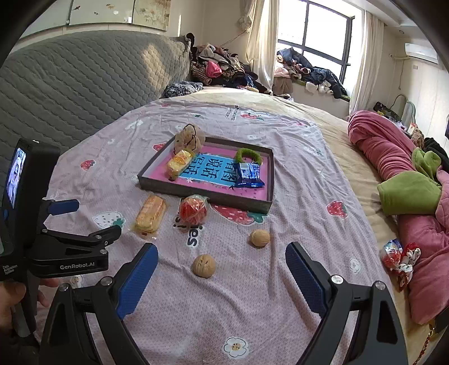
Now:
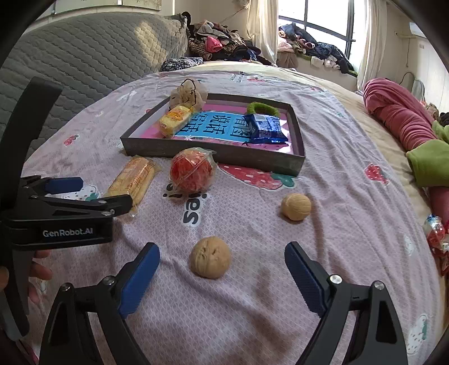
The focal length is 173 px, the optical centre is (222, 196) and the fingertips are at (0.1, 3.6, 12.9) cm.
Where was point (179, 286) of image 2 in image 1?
[185, 281]
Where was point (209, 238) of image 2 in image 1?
[204, 254]
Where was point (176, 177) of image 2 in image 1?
[183, 216]
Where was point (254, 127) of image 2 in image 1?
[239, 174]
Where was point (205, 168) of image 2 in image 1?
[202, 212]
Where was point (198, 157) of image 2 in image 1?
[198, 204]
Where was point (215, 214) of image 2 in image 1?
[207, 240]
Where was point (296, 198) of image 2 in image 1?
[259, 233]
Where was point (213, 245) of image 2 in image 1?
[206, 258]
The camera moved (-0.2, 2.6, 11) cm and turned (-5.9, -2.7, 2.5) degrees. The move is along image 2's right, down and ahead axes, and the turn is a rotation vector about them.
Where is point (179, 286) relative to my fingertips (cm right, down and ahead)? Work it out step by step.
Same point in image 1: (185, 281)
Lens distortion: too large to triangulate
Depth by eye ≈ 12.6 cm
Right of the camera ≈ -3.6 cm
Down from the camera ≈ 7.5 cm
Offset = (right, down, depth) - fingertips = (-3.6, 7.5, 12.6) - (0.1, 3.6, 12.9) = (-3.7, 3.9, -0.3) cm
Between the fingers? no
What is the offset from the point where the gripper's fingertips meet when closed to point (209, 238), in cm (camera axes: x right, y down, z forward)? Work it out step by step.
Same point in image 1: (204, 254)
Lens distortion: small
With the camera's turn undone = (204, 254) rotated by (5.9, 2.7, -2.5) degrees = (215, 235)
Shift in x = 215 - 209 = 6 px, too small to triangulate
Depth by eye ≈ 13.9 cm
Right of the camera = (x - centre x) × depth / focal length = (209 - 222) × 13.9 / 173 = -1.0 cm
Down from the camera = (y - centre y) × depth / focal length = (238 - 196) × 13.9 / 173 = 3.4 cm
Offset = (right, down, depth) - fingertips = (-1.0, 3.4, 13.9) - (0.1, 3.6, 12.9) = (-1.1, -0.2, 1.0) cm
Between the fingers? maybe
